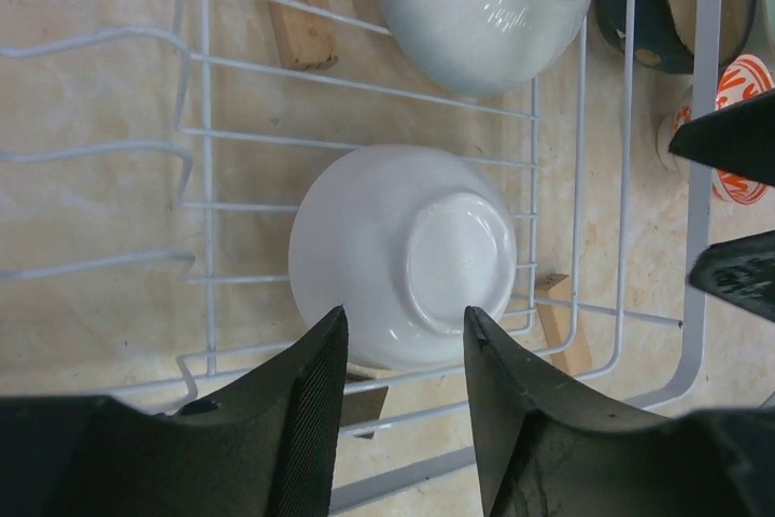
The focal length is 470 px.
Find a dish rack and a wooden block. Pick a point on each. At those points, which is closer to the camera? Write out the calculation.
Dish rack: at (370, 489), depth ≈ 15.2 cm
Wooden block: at (305, 31), depth ≈ 21.7 cm
Depths: 15.2 < 21.7
Closer: dish rack
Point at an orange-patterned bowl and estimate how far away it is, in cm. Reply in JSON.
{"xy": [745, 81], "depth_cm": 37.5}
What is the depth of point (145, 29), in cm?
19.3
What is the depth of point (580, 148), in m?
0.336
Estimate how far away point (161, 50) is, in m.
0.200
